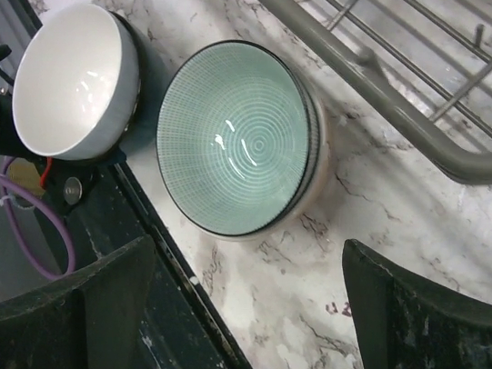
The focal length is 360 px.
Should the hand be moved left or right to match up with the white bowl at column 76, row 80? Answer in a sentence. That's left.
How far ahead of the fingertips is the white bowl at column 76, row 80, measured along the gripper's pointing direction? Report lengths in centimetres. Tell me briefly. Close to 19.6 cm.
